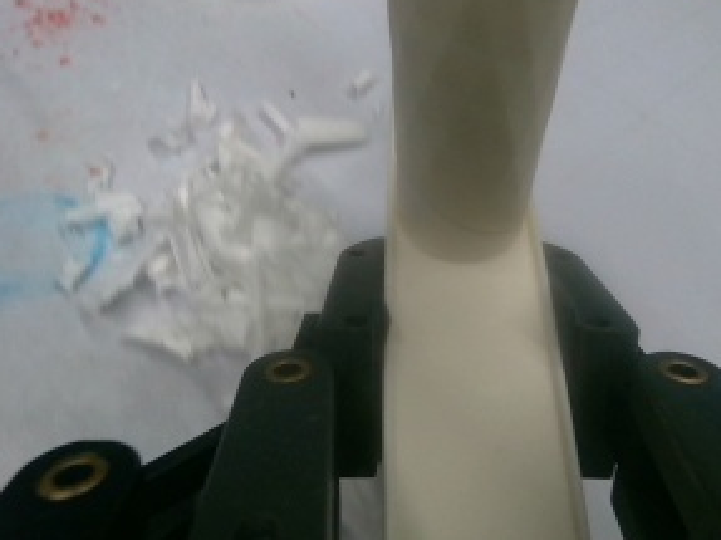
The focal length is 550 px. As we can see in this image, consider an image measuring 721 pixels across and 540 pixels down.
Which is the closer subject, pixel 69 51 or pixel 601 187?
pixel 601 187

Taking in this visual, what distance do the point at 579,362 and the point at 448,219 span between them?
32 millimetres

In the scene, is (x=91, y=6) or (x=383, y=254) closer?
(x=383, y=254)

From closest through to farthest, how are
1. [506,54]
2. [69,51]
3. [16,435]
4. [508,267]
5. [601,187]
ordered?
1. [506,54]
2. [508,267]
3. [16,435]
4. [601,187]
5. [69,51]

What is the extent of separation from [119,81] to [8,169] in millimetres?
58

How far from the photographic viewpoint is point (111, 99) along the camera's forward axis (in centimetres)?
23.2

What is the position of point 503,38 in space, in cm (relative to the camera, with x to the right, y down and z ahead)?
(1.8, -2.9, 6.8)

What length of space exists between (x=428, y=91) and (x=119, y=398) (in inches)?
5.15

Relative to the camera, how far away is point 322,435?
61 mm

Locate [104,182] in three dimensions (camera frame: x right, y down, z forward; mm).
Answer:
(-92, -32, 207)

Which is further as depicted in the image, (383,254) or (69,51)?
(69,51)

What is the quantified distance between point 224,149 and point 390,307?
151 millimetres

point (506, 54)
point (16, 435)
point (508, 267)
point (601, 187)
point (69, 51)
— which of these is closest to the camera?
point (506, 54)

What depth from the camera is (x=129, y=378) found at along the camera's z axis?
0.17 meters

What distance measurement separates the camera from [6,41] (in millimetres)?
248

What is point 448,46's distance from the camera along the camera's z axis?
70 mm

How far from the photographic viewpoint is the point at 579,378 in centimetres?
7.7

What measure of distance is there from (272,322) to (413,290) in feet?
0.30

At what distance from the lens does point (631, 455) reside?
70mm

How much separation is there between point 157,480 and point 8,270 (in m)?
0.15

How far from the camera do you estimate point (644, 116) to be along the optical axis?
24.3 centimetres

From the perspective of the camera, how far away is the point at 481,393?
7.8 centimetres

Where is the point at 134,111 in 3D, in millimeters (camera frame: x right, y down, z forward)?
(-90, -64, 228)
